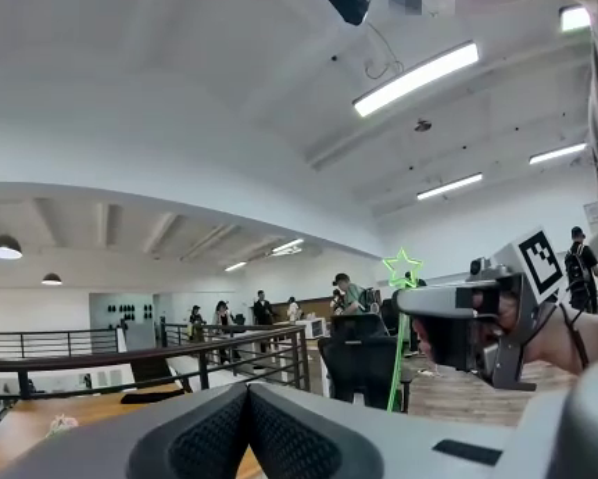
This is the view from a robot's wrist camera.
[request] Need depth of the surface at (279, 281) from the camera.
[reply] 607.9 cm
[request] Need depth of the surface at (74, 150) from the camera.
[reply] 88.8 cm
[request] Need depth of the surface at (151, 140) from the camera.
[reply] 138.7 cm
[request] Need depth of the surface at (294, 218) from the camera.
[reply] 247.3 cm
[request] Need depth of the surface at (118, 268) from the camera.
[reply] 445.1 cm
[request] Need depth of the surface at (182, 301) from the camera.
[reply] 515.3 cm
